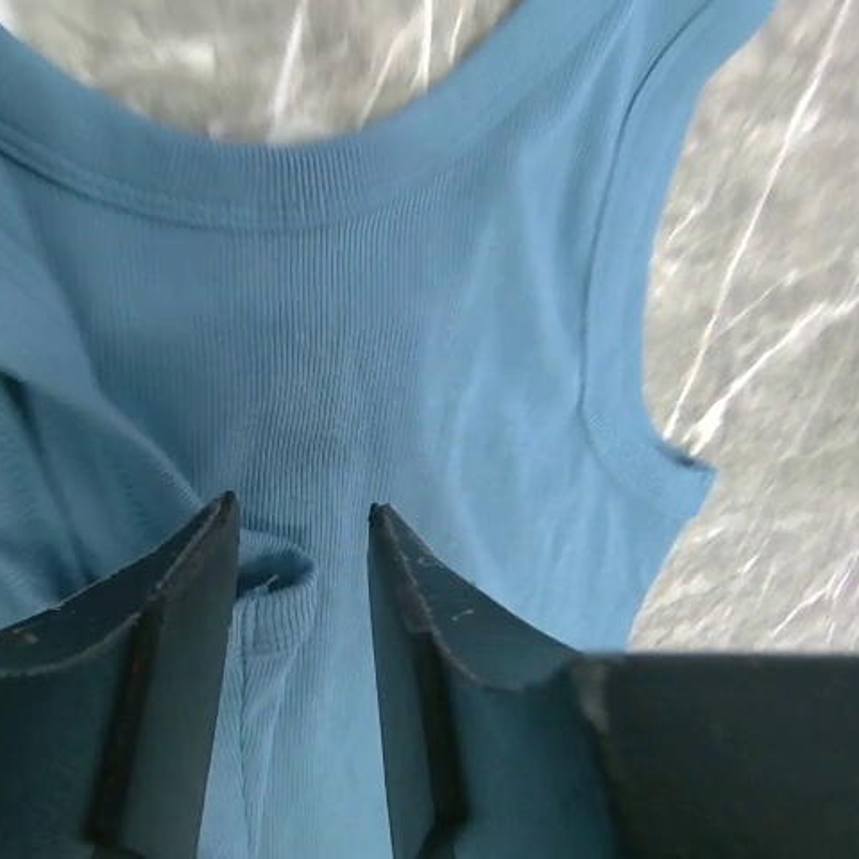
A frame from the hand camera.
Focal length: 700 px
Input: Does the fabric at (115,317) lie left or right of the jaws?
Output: left
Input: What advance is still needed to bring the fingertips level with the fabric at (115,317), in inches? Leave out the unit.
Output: 1.4
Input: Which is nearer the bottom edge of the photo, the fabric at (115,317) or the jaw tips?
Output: the jaw tips
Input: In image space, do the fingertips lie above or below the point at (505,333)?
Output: below
